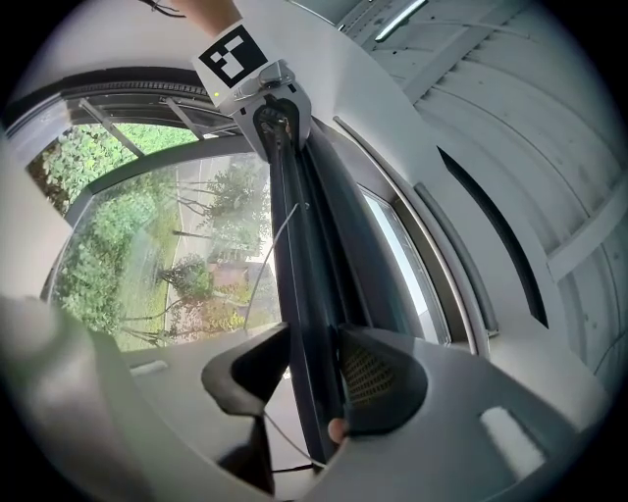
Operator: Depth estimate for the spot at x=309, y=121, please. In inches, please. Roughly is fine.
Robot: Its depth is about 7 inches.
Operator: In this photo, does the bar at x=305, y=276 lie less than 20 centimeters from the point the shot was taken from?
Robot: Yes
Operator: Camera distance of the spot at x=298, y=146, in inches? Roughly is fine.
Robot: The camera is 7 inches from the spot at x=298, y=146.
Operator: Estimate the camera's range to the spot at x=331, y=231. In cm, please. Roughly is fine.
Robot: Approximately 13 centimeters.
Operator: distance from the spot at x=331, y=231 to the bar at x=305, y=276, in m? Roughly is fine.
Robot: Straight line: 0.05 meters.
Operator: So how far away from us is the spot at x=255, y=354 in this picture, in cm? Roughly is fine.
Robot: Its depth is about 6 centimeters.
